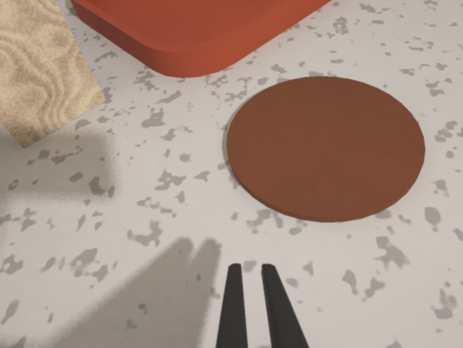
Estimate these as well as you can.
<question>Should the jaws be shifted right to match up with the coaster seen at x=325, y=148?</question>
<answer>yes</answer>
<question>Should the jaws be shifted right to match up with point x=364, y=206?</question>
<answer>yes</answer>
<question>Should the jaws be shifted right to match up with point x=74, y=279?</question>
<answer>no</answer>
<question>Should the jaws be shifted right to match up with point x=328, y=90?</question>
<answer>yes</answer>
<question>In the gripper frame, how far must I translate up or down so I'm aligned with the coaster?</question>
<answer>up 13 millimetres</answer>
